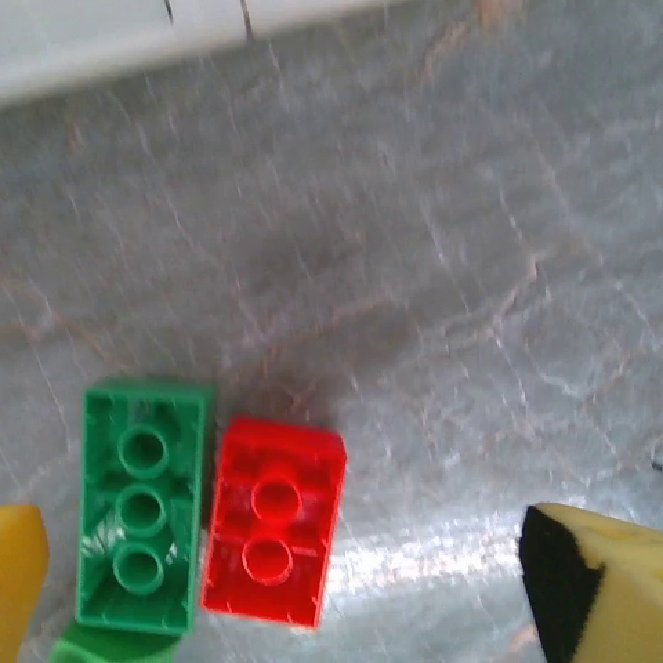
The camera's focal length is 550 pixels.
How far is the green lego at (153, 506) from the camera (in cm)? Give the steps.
Real span ≈ 3.2 cm
Edges: (82, 502), (200, 510)
Apparent span = √((200 − 82)² + (510 − 502)²) = 118 px
Depth = focal length × real span ÷ apparent span = 550 × 3.2 ÷ 118 = 14.9 cm
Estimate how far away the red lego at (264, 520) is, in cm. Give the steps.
Real span ≈ 3.1 cm
Edges: (213, 512), (333, 532)
Apparent span = √((333 − 213)² + (532 − 512)²) = 122 px
Depth = focal length × real span ÷ apparent span = 550 × 3.1 ÷ 122 = 14.0 cm
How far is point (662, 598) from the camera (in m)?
0.06
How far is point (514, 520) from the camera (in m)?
0.16
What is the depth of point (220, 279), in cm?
15.7
